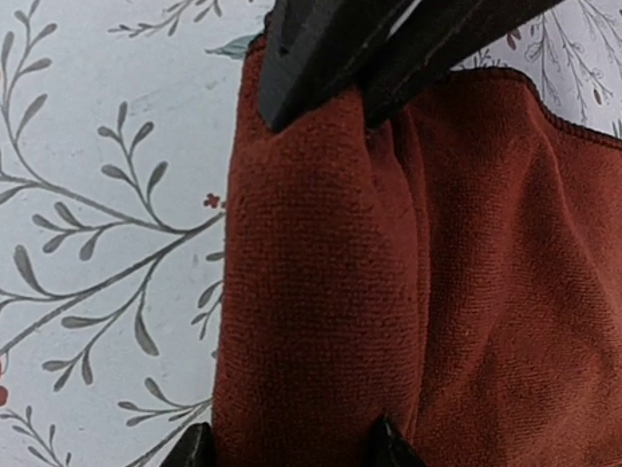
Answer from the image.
Which is the far one, the point at (92, 237) or the point at (439, 229)? Reply in plain English. Answer: The point at (439, 229) sits farther back.
Give me the range from the camera to the point at (327, 105). Reply in plain English. Answer: The point at (327, 105) sits about 85 millimetres away.
How far does the point at (409, 341) lie from the point of view of this shot? Reply in plain English. Answer: Somewhere near 91 millimetres.
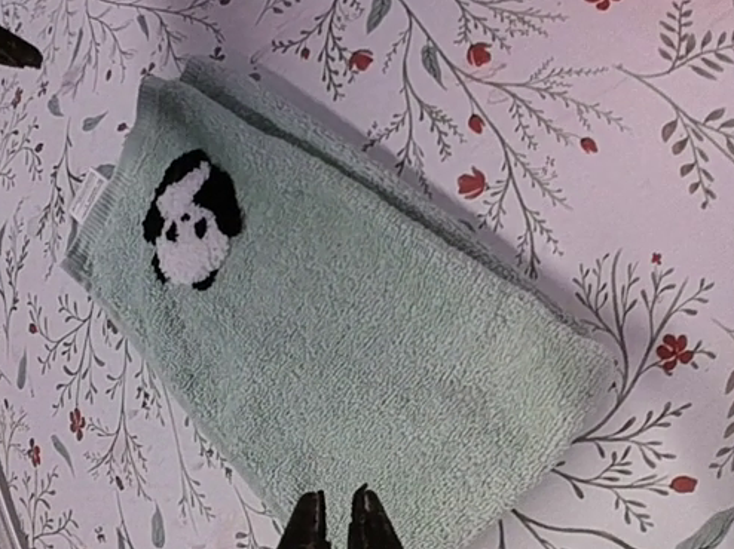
Which is the far one, the point at (283, 432) or the point at (630, 101)? Reply in plain English. Answer: The point at (283, 432) sits farther back.
Give me the range from the camera to the point at (681, 304). Reply in plain English. Answer: The point at (681, 304) sits about 153 millimetres away.
How far does the point at (98, 123) lie from the point of view of this shot? Reply in plain English. Answer: Somewhere near 279 millimetres.
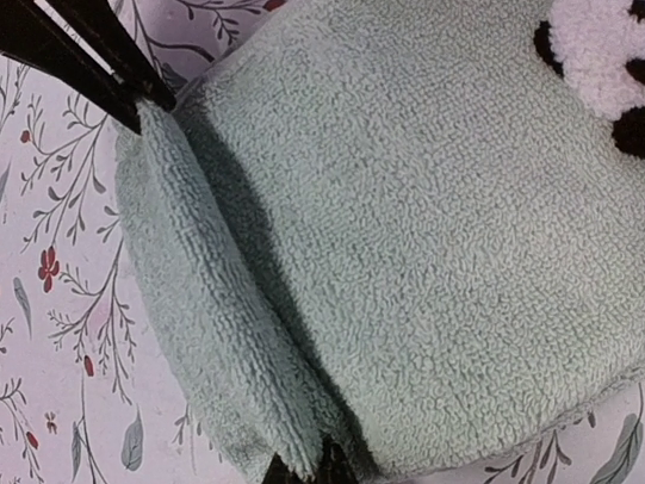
Which is the far one, the point at (512, 314) or the point at (211, 473)? Reply in plain English. Answer: The point at (211, 473) sits farther back.
Give me the range from the camera to the point at (323, 153). Reply in plain English. Answer: The point at (323, 153) sits about 95 millimetres away.
How far does the point at (385, 182) lie from the point of view of this shot? Reply in plain English. Answer: Somewhere near 89 millimetres.
